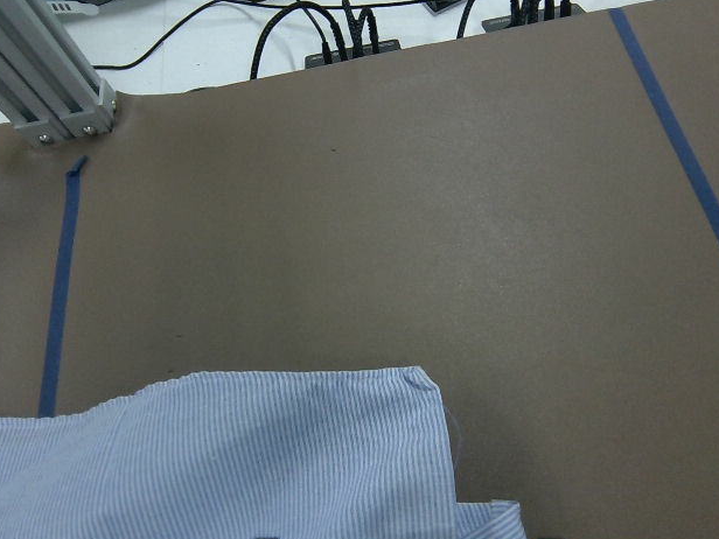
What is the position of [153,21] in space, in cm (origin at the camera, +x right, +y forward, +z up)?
(-23.4, 61.0, 28.2)

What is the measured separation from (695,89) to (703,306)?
0.155 meters

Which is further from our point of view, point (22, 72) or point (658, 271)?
point (22, 72)

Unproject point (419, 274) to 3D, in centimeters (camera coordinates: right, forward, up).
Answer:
(3.5, 31.9, -0.3)

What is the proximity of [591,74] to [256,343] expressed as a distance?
28.6 cm

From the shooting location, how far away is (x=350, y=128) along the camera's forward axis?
372 millimetres

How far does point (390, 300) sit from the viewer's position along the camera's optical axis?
1.030ft

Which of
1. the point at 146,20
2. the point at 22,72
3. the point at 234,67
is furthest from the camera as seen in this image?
the point at 146,20

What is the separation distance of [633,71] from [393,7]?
0.959 feet

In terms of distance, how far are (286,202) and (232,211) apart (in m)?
0.036

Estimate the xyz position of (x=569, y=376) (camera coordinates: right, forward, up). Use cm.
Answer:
(11.0, 28.3, -5.6)

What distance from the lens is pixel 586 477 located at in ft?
0.859

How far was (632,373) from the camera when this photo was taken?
0.280 meters

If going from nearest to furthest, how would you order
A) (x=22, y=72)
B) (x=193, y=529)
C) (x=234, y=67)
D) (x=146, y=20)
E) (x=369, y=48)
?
(x=193, y=529) < (x=22, y=72) < (x=369, y=48) < (x=234, y=67) < (x=146, y=20)

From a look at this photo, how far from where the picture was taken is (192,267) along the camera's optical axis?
34.0cm

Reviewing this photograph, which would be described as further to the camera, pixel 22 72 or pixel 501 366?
pixel 22 72

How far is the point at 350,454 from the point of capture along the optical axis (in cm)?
27.9

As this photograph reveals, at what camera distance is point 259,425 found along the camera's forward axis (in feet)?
0.949

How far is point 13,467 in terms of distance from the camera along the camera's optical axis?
0.295 m

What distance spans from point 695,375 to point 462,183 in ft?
0.543

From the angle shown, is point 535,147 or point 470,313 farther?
point 535,147

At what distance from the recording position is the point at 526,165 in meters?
0.342
